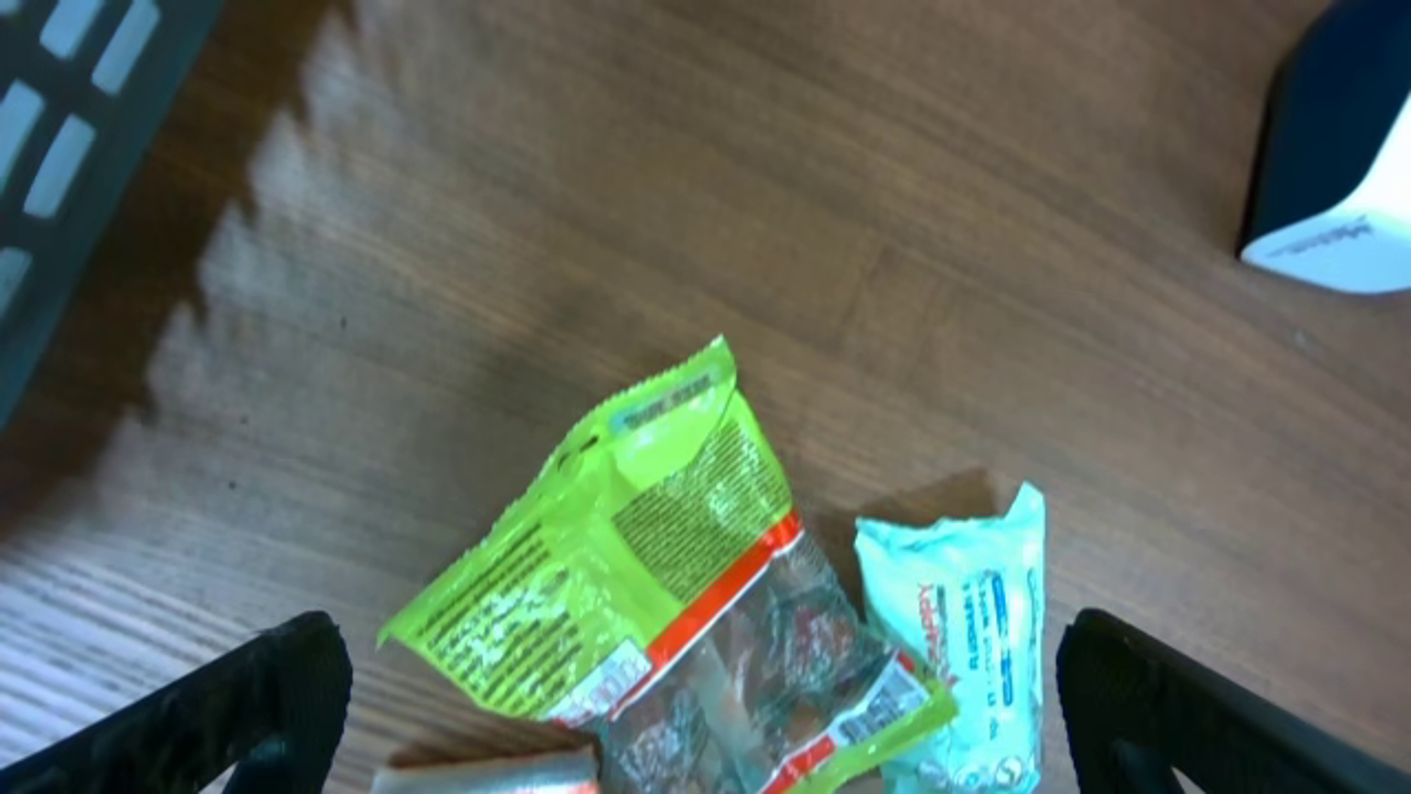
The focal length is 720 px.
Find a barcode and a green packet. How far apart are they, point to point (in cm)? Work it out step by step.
Barcode: pixel (898, 695), depth ≈ 25.7 cm
Green packet: pixel (644, 620), depth ≈ 22.7 cm
Offset in the image plane ≈ 9.6 cm
Depth offset = 25.7 - 22.7 = 3.0 cm
Distance = √(offset in the image plane² + depth offset²) = √(9.6² + 3.0²) = 10.1 cm
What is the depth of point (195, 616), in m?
0.234
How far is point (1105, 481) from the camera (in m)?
0.310
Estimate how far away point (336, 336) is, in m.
0.243
